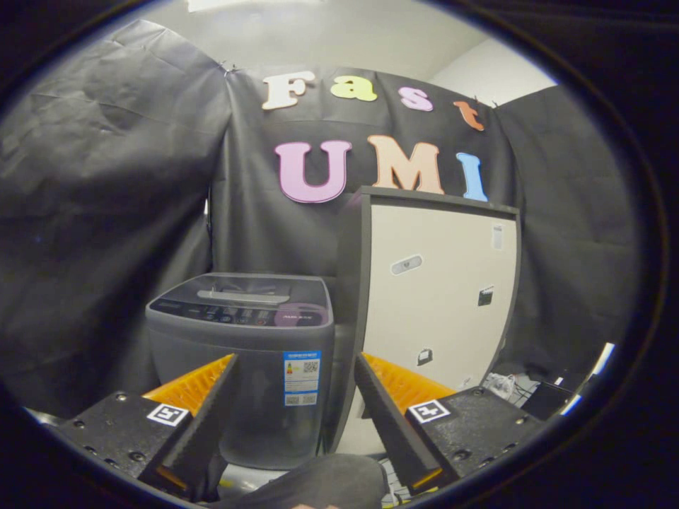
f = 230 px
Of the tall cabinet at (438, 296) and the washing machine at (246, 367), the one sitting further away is the tall cabinet.
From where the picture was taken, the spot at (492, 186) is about 905 millimetres away.
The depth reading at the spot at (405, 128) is 850 millimetres.
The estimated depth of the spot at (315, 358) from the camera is 338 millimetres.
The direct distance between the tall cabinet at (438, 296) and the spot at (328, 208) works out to 572 millimetres.
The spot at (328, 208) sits 829 millimetres from the camera.
